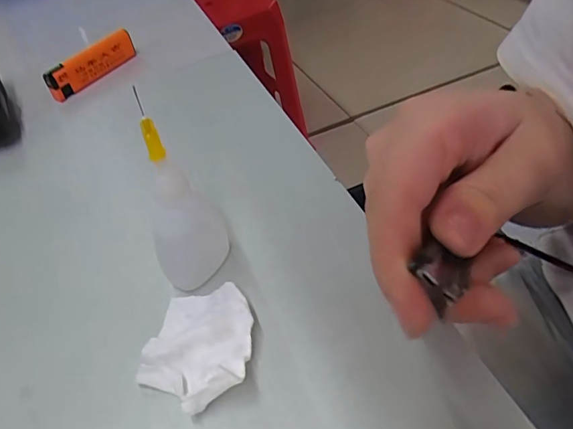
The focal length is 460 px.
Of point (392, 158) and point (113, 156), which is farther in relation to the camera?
point (113, 156)

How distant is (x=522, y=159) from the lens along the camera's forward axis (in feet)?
0.53

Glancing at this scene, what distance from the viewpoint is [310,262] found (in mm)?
226

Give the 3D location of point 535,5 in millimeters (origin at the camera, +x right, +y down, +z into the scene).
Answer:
(161, -136, 311)

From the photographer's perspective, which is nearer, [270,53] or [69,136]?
[69,136]

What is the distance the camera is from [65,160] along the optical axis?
302 mm

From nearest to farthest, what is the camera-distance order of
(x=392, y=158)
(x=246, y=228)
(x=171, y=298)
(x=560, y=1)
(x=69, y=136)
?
(x=392, y=158) < (x=171, y=298) < (x=246, y=228) < (x=560, y=1) < (x=69, y=136)

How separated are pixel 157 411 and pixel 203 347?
30 mm

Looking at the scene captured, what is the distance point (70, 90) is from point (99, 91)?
21 millimetres

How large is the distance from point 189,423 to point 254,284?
0.07 m

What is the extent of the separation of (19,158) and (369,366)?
264 mm

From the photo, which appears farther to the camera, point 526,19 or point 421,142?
point 526,19

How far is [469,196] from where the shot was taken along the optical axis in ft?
0.51

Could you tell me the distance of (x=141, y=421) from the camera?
0.18m

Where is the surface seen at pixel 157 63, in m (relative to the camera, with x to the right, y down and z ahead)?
(-0.108, -0.127, 0.377)

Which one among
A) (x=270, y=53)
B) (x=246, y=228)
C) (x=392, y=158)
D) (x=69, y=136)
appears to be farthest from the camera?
(x=270, y=53)

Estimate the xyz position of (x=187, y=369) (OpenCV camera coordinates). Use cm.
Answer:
(-4.0, 6.3, 18.4)

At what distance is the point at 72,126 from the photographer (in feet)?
1.07

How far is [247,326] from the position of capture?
0.19 metres

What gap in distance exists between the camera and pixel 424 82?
2.46m

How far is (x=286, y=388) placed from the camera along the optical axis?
0.603 feet

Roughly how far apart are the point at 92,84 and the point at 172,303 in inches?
9.07
